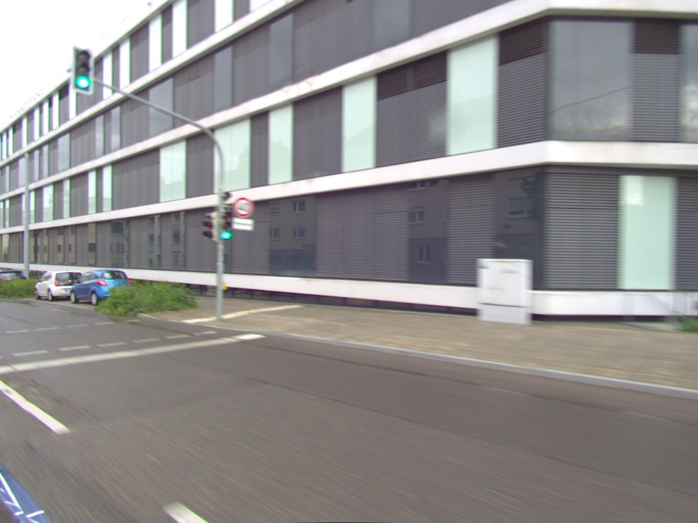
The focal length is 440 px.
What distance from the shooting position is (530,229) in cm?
1100

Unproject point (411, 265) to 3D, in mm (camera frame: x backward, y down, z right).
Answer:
(-13341, 128, 1916)

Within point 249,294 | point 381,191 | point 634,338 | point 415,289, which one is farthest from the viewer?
point 249,294

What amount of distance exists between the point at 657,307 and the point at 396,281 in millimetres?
6726

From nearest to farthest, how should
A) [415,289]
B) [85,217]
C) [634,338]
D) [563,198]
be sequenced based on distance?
[634,338]
[563,198]
[415,289]
[85,217]

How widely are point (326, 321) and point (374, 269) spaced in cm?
326

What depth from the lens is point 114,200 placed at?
27970 mm

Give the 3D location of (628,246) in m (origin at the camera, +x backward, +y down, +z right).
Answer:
(-10.99, -0.36, 7.01)

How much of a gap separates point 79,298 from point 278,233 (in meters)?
9.78

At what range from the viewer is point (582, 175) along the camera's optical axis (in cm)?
1091

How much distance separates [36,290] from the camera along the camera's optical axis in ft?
74.5

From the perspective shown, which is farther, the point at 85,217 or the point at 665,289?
the point at 85,217

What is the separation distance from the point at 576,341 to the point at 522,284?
251 centimetres

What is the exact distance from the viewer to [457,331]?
31.2 feet

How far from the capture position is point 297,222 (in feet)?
54.8

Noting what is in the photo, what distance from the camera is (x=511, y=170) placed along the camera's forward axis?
37.1 ft

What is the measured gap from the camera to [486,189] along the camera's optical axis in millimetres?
11773

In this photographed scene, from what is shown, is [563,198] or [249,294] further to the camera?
[249,294]

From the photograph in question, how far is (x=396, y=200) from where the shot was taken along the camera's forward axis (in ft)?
45.2

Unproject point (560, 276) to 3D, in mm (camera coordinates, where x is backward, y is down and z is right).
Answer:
(-10783, 375, 5220)

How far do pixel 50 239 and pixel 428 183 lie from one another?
3681 centimetres

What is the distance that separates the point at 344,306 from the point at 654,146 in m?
9.79
